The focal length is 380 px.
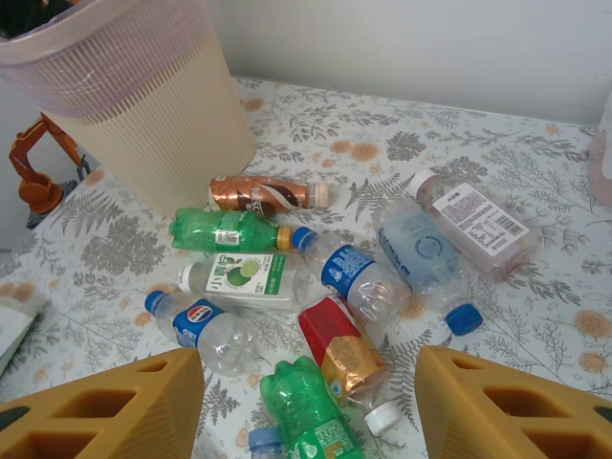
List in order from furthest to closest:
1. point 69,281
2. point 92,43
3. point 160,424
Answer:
point 69,281 → point 92,43 → point 160,424

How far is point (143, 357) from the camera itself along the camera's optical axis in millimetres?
463

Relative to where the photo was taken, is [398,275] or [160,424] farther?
[398,275]

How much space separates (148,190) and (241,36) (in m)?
0.42

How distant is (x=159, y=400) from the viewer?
69 mm

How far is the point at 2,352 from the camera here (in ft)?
1.53

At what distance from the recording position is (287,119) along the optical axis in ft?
2.19

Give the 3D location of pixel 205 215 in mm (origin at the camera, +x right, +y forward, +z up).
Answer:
(-134, 496, 17)

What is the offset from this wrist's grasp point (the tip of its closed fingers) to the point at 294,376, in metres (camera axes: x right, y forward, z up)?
(-0.013, 0.261, -0.105)

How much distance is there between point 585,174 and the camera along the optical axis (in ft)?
1.51

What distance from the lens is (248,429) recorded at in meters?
0.39

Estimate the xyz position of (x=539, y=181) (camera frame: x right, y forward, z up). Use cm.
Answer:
(29.4, 47.2, 6.0)

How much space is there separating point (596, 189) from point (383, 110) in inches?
12.53

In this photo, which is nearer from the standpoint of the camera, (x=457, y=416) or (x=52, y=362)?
(x=457, y=416)

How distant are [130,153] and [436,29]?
462 mm

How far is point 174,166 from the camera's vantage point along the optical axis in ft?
1.67

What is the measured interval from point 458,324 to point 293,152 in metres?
0.37

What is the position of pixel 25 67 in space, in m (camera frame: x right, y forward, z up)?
(-0.268, 0.356, 0.154)

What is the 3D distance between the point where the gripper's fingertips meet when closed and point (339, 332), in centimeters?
27.7

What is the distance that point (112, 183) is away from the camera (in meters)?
0.68

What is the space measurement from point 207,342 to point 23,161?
22.25 inches

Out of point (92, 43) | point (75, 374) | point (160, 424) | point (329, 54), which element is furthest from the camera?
point (329, 54)

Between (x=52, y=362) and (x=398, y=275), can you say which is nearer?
(x=398, y=275)

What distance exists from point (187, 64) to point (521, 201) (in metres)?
0.44

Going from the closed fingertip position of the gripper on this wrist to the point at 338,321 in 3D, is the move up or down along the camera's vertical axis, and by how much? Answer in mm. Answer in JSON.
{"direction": "down", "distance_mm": 57}

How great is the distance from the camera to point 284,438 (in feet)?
1.09

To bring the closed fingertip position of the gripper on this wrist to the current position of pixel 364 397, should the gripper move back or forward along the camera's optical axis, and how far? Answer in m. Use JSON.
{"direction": "forward", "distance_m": 0.245}
